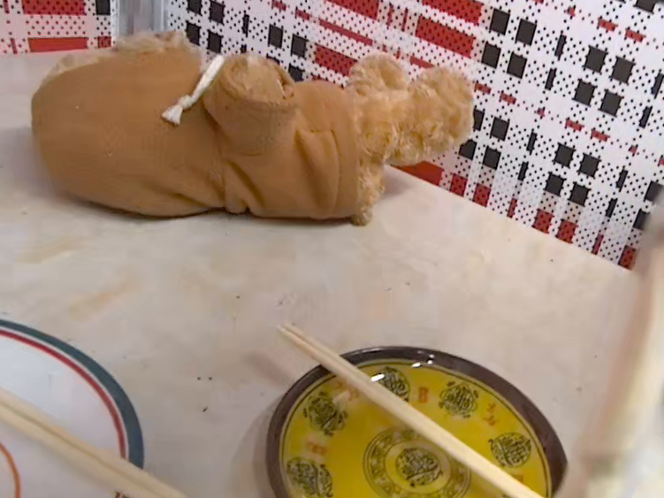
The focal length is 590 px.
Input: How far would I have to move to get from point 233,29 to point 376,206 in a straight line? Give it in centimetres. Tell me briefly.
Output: roughly 34.8 cm
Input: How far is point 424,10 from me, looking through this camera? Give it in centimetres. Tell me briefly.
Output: About 67.3 cm from the camera.
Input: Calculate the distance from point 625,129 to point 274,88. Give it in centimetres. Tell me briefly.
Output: 38.9 cm
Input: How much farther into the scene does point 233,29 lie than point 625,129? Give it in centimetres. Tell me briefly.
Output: Estimated 20.9 cm.
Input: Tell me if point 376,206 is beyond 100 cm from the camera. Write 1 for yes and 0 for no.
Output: 0
